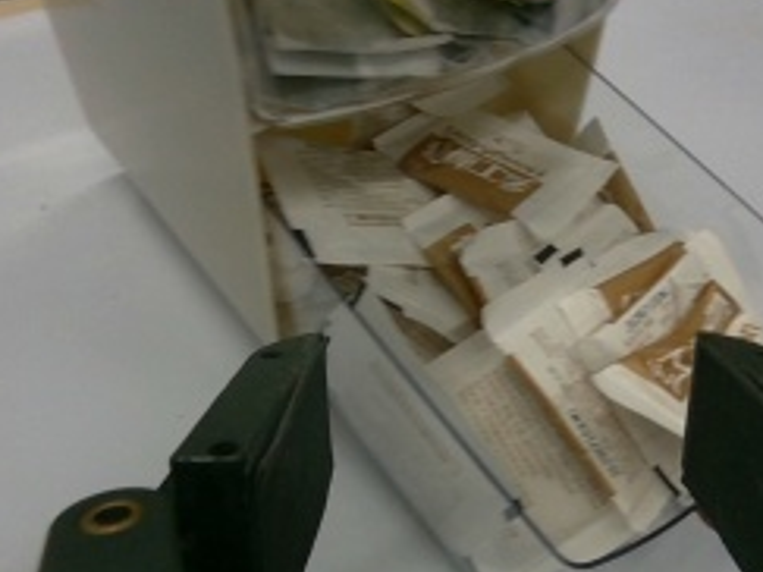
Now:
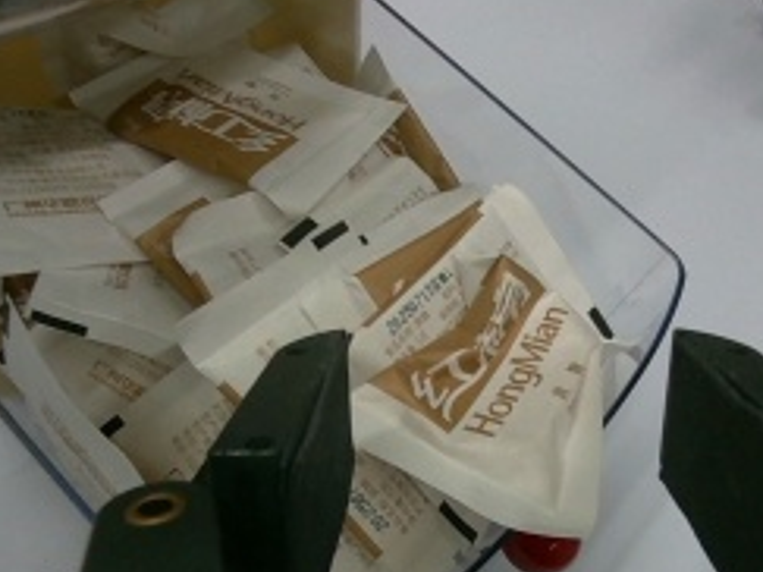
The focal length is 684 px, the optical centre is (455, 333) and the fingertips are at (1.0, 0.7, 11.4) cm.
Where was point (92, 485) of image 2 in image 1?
[403, 423]
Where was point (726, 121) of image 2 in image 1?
out of view
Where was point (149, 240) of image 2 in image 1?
[434, 250]
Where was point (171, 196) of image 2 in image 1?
[447, 220]
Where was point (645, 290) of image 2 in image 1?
out of view
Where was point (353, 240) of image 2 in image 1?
[586, 263]
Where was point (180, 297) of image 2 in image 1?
[450, 294]
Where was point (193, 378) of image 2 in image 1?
[472, 351]
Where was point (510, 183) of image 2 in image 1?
[706, 229]
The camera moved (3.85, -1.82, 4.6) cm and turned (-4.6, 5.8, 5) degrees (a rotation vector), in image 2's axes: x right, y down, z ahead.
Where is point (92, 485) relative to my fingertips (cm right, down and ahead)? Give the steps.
In image 1: (403, 423)
Lens distortion: small
Without the rotation = (403, 423) rotated by (4.6, -5.8, -5) degrees = (339, 376)
Shift in x = 339 − 92 = 247 px
Pixels from centre = 339 − 455 = -116 px
Depth = (focal length × move right − pixels from centre × move ahead) / shift = (684 × 3.85 − (-116) × 4.6) / 247 = (2633.4 − (-533.6)) / 247 = 3167 / 247 = 12.8 cm
Right of the camera = (x − centre x) × depth / focal length = (92 − 455) × 12.8 / 684 = -6.8 cm
Down from the camera = (y − centre y) × depth / focal length = (485 − 333) × 12.8 / 684 = 2.8 cm
Offset = (right, down, depth) − fingertips = (-6.8, 2.8, 12.8) − (1.0, 0.7, 11.4) = (-7.8, 2.1, 1.4) cm
Is that point where the fingertips would close? no
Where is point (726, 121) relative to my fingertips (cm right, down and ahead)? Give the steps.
In image 1: out of view, so can't triangulate
Depth by eye ≈ 29.9 cm
Right of the camera = (x − centre x) × depth / focal length = (726 − 455) × 29.9 / 684 = 11.8 cm
Down from the camera = (y − centre y) × depth / focal length = (121 − 333) × 29.9 / 684 = -9.3 cm
Offset = (right, down, depth) − fingertips = (11.8, -9.3, 29.9) − (1.0, 0.7, 11.4) = (10.8, -10.0, 18.5) cm
Is that point where the fingertips would close? no
